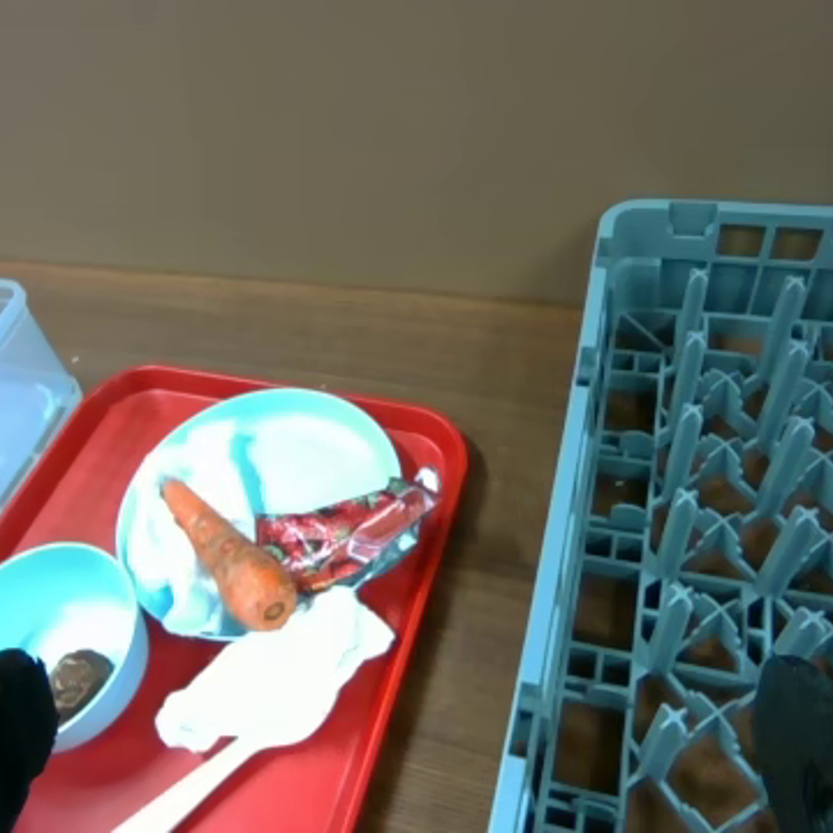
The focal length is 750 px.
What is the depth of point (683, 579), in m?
0.40
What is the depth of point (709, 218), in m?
0.47
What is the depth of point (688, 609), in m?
0.32
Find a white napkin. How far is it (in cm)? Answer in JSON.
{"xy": [283, 669], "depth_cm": 39.0}
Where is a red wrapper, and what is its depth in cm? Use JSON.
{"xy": [336, 544], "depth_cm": 43.1}
